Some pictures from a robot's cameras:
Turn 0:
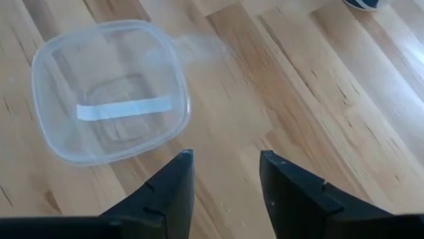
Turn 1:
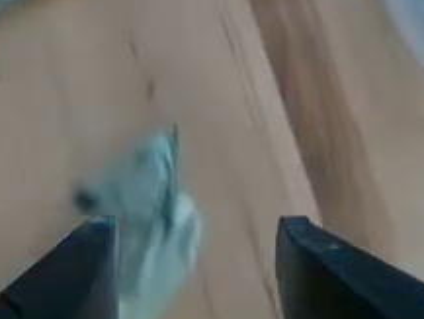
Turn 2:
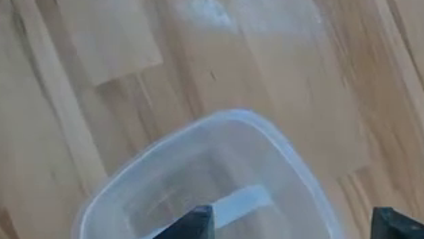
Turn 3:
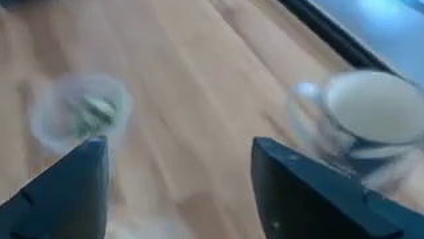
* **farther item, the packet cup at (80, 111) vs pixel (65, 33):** pixel (65, 33)
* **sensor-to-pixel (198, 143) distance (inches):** 19.0
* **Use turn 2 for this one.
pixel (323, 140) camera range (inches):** 8.9
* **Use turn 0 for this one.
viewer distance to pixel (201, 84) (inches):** 8.8
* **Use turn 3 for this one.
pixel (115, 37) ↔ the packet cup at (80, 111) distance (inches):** 7.4
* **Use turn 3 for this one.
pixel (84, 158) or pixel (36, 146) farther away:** pixel (36, 146)
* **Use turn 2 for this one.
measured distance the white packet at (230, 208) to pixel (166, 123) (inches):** 2.0
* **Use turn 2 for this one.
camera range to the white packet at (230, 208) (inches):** 8.3
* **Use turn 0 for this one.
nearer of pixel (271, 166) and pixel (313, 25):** pixel (271, 166)
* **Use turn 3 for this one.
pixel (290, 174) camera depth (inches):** 3.5
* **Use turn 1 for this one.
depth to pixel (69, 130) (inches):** 5.9
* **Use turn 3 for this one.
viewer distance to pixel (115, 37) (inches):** 24.2
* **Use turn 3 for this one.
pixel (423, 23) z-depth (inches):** 87.9
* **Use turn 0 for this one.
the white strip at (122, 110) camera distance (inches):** 8.2
